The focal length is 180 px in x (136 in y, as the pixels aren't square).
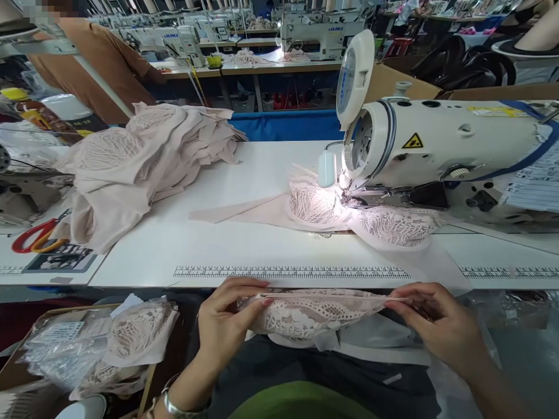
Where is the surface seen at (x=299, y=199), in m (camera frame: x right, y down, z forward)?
(0.043, -0.031, 0.398)

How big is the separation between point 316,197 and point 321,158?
11.0 cm

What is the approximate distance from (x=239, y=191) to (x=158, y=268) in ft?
0.824

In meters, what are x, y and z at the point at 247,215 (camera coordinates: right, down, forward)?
(-0.066, 0.018, 0.389)

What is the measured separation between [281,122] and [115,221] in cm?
72.6

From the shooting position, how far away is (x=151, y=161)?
35.0 centimetres

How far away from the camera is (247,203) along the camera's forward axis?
406 millimetres

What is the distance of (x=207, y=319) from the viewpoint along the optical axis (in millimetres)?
220

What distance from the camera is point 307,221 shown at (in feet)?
1.207

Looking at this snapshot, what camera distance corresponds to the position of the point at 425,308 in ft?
0.806

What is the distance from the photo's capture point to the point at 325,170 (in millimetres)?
290

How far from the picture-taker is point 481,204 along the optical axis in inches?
13.21

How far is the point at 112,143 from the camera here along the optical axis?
32.7cm

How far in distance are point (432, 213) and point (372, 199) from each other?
4.42 inches

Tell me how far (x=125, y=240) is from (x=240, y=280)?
0.277 m

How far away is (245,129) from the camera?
0.773 meters

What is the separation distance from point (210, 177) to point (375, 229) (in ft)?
1.335

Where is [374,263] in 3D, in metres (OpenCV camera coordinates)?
(0.165, 0.124, 0.317)
